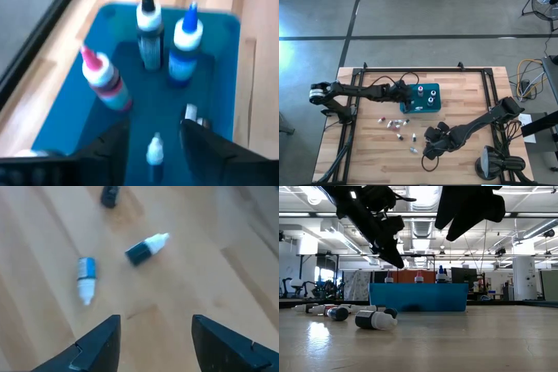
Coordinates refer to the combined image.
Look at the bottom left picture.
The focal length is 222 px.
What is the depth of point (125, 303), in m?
0.230
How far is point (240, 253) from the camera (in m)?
0.230
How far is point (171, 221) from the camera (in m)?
0.243
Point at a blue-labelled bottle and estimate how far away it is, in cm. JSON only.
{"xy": [85, 279], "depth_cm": 22.3}
